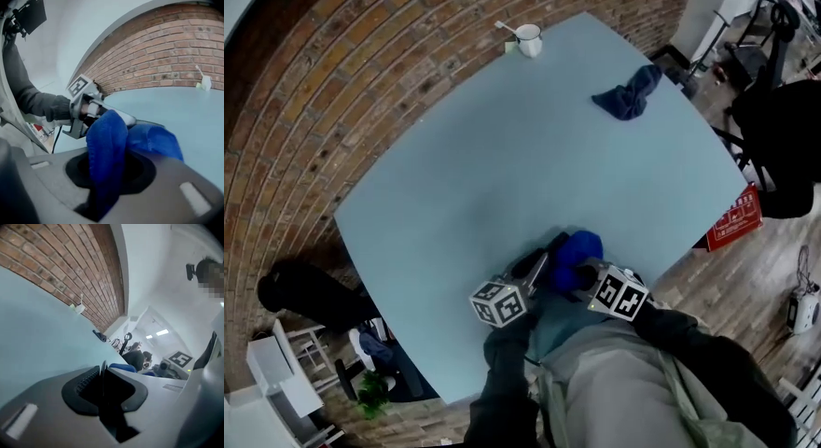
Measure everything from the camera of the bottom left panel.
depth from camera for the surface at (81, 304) 517 millimetres.
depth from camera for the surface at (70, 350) 170 millimetres.
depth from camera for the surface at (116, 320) 1712 millimetres.
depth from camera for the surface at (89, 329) 478 millimetres.
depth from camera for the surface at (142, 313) 1668 millimetres.
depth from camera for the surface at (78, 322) 406 millimetres.
